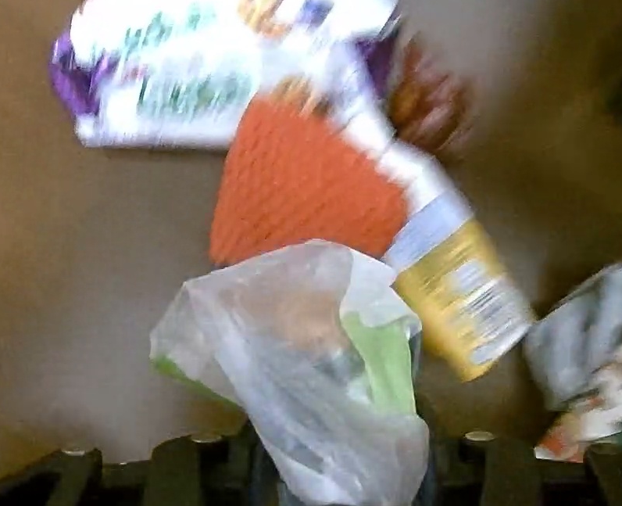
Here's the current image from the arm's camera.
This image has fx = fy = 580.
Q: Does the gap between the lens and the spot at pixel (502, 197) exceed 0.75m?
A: no
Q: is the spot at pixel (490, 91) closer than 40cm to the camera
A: yes
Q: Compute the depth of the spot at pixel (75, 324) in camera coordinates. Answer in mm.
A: 290mm
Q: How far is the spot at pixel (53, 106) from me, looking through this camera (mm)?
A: 293mm
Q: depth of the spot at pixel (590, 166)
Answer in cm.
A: 32.4cm
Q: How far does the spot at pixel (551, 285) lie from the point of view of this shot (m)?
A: 0.314m
